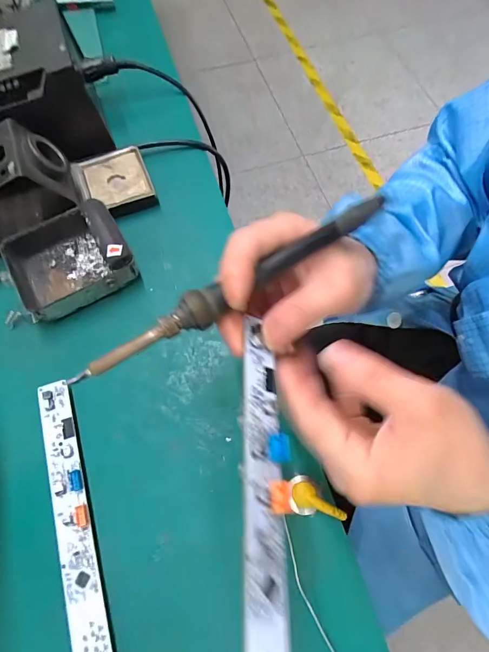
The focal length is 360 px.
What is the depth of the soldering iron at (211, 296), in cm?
19.6
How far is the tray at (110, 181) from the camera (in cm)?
35.7
